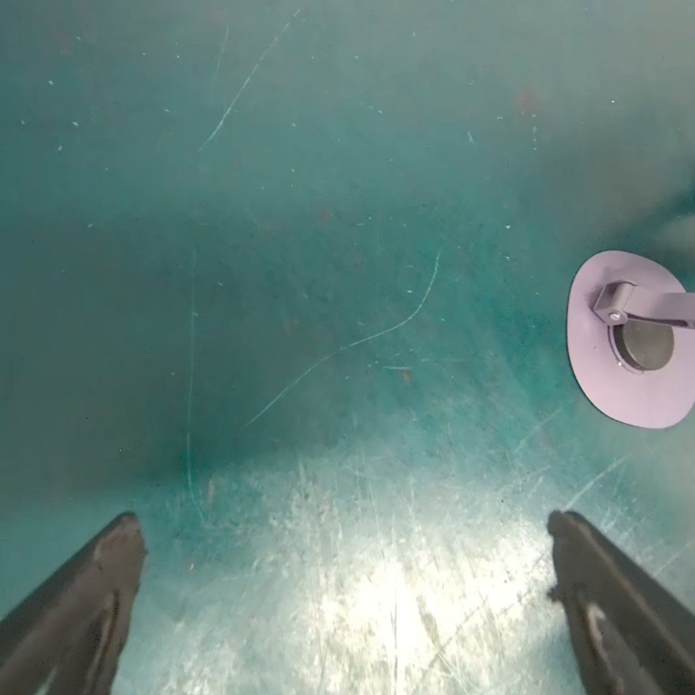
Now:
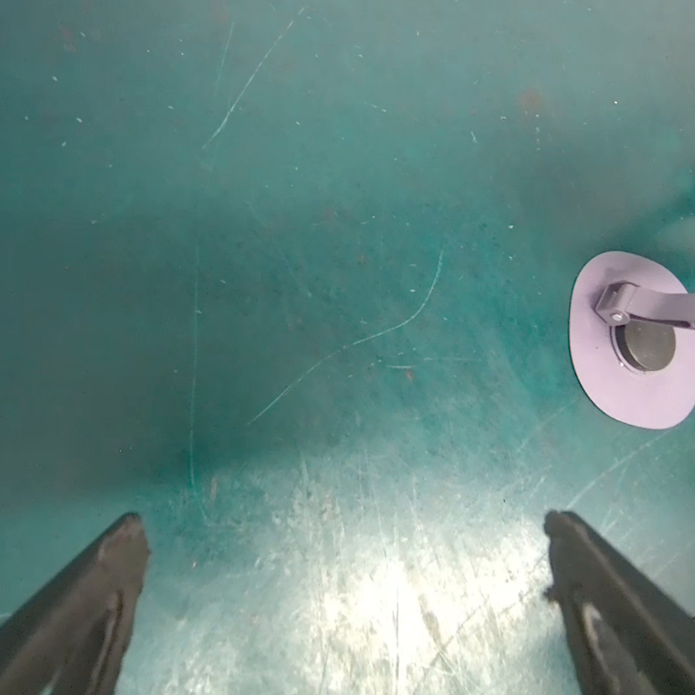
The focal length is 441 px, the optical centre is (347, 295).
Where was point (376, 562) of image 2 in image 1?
[374, 563]
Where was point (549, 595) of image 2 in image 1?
[553, 594]
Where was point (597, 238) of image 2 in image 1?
[595, 237]
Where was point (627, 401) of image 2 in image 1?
[626, 400]
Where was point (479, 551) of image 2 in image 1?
[478, 551]
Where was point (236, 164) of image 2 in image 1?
[232, 166]
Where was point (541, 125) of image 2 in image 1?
[538, 124]
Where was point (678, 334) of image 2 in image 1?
[676, 333]
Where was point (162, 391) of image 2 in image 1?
[159, 394]
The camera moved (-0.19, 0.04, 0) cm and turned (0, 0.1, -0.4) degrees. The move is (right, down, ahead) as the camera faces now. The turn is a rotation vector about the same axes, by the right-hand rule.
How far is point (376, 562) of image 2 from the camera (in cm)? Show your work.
Same point in image 1: (374, 563)
Lens distortion: small, but non-square pixels can throw off triangulation
Estimated depth ≈ 17.2 cm
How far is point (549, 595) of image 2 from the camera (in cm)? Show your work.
Same point in image 1: (553, 594)
Lens distortion: small, but non-square pixels can throw off triangulation
Estimated depth ≈ 18.9 cm
